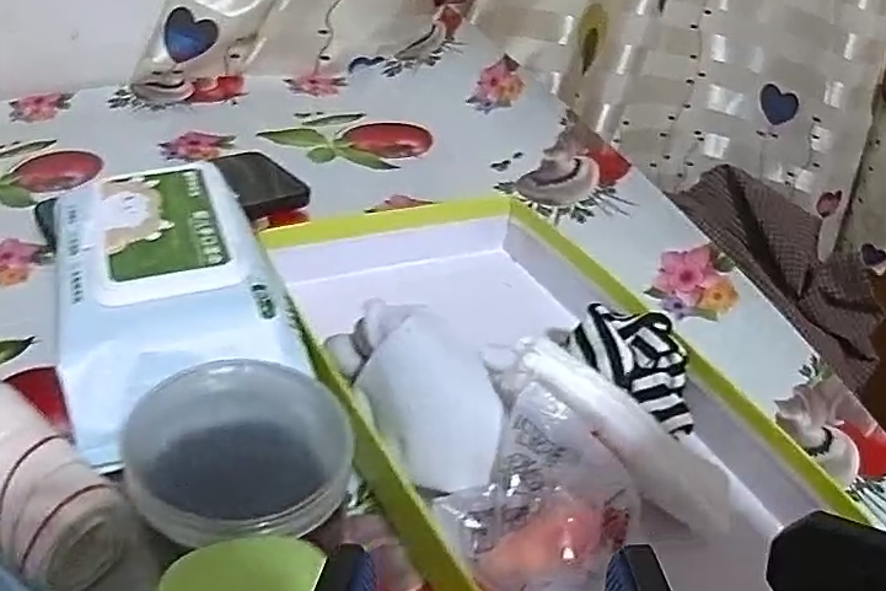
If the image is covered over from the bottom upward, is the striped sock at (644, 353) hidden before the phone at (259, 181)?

yes

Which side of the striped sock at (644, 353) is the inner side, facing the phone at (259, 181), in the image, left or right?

left

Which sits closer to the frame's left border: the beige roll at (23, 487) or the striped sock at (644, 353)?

the beige roll

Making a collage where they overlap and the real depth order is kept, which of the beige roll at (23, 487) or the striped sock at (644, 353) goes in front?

the beige roll

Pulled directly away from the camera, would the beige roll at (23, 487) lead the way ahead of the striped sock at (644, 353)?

no

